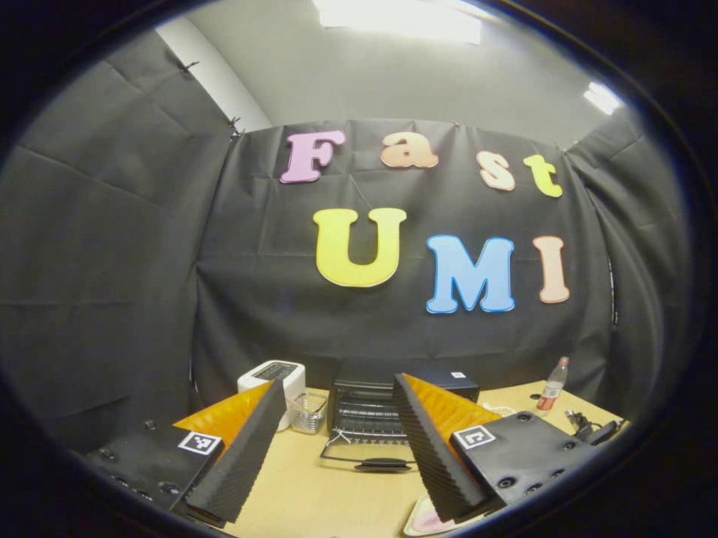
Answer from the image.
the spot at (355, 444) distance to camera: 43.9 cm
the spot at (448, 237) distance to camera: 87.0 cm
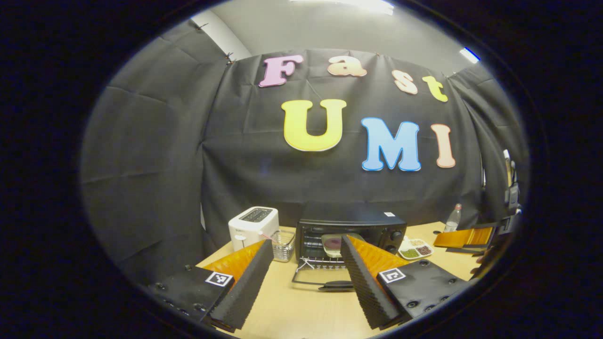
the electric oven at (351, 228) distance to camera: 39.4 cm
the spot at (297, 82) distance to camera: 77.2 cm
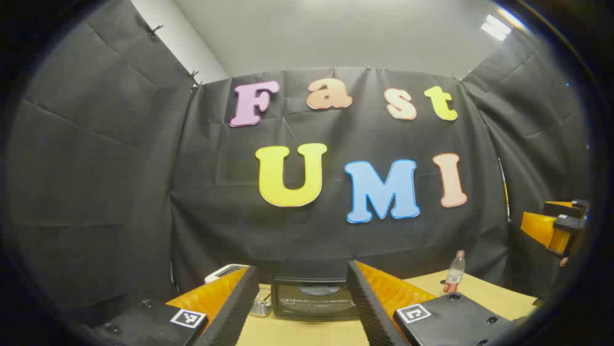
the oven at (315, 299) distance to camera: 51.0 cm
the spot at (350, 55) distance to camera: 201.3 cm
